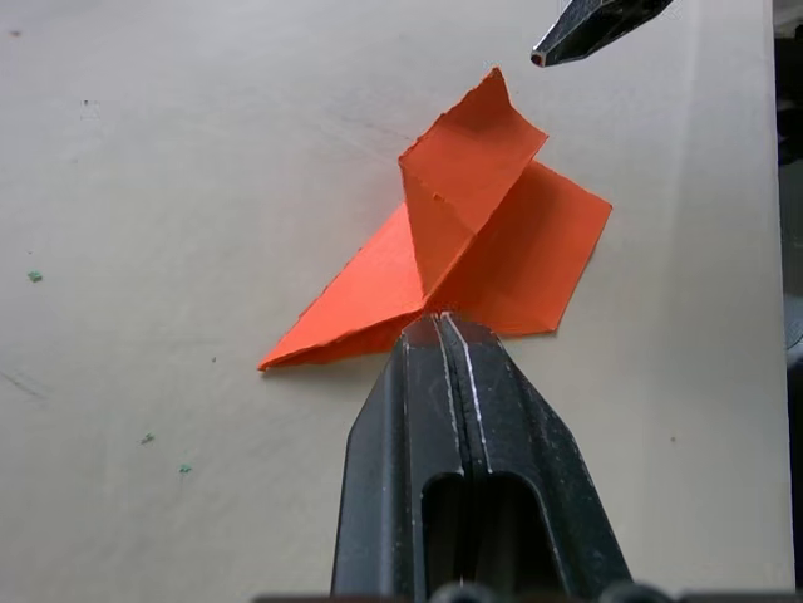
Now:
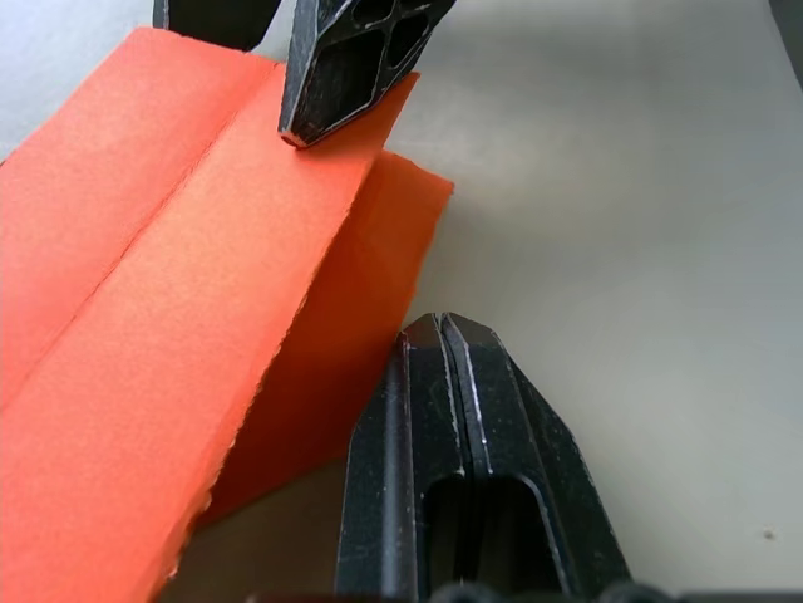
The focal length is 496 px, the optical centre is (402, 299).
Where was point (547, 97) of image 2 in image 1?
[617, 180]
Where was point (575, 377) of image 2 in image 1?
[590, 335]
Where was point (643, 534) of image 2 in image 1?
[607, 419]
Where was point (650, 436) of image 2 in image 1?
[625, 377]
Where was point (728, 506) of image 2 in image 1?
[659, 422]
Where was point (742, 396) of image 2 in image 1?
[685, 374]
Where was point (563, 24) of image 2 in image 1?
[639, 139]
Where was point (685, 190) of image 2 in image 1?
[688, 258]
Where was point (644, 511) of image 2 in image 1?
[611, 410]
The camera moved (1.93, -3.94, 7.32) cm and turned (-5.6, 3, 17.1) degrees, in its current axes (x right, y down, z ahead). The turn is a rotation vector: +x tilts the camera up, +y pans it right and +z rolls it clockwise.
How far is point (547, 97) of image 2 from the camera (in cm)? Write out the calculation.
Match in image 1: (617, 180)
Lens distortion: small
Corrected for the turn = (617, 180) rotated by (5.6, -3, -17.1) degrees = (542, 75)
Shift in y = 75 - 97 = -22 px
Pixels from centre = 75 - 299 = -224 px
Depth = (focal length * move down - pixels from centre * move ahead) / shift = (496 * (-3.94) - (-224) * 7.32) / (-22) = (-1954.24 - (-1639.68)) / (-22) = -314.56 / (-22) = 14.3 cm
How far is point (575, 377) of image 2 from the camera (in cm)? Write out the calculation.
Match in image 1: (590, 335)
Lens distortion: small
Corrected for the turn = (590, 335) rotated by (5.6, -3, -17.1) degrees = (557, 235)
Shift in y = 235 - 377 = -142 px
Pixels from centre = 235 - 299 = -64 px
Depth = (focal length * move down - pixels from centre * move ahead) / shift = (496 * (-3.94) - (-64) * 7.32) / (-142) = (-1954.24 - (-468.48)) / (-142) = -1485.76 / (-142) = 10.5 cm
